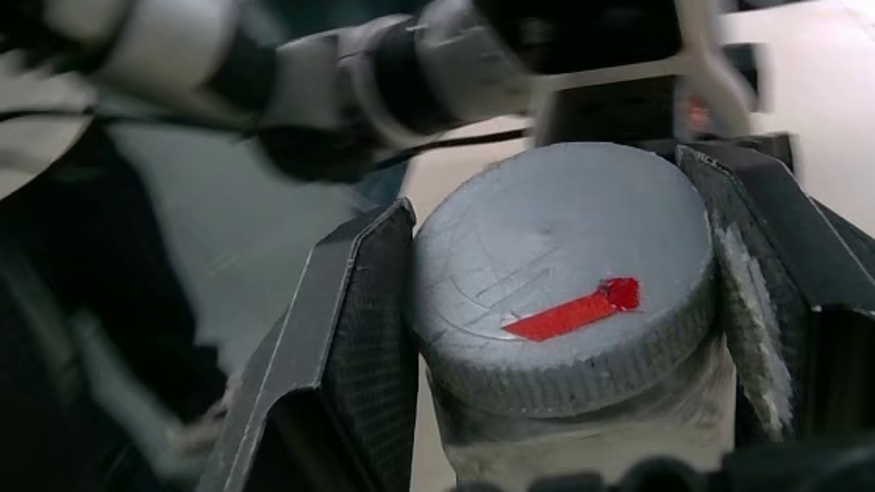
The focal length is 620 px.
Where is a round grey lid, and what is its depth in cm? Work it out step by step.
Location: (525, 256)
Edges: (414, 280), (713, 280)
Apparent size = 713 − 414 = 299 px
Real size ≈ 4.1 cm
Distance = focal length × real size / apparent size = 620 × 4.1 / 299 = 8.5 cm
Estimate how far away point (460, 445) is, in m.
0.081
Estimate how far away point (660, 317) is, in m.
0.073
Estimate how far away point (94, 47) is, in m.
0.251
